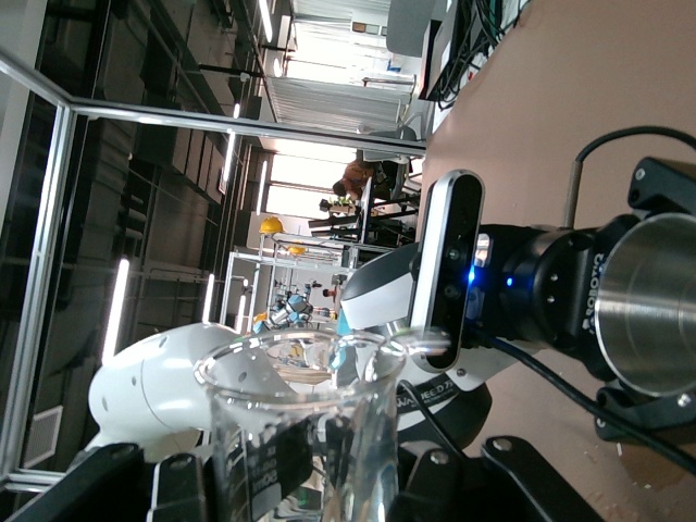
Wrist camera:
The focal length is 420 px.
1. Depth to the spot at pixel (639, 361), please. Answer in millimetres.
159
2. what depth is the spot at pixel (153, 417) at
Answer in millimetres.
426
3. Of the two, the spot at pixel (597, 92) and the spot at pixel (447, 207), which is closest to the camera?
spot at pixel (447, 207)
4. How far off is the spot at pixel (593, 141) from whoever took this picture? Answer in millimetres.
433
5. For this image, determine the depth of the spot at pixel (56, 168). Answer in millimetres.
1258
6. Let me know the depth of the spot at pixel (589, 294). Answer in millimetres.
179
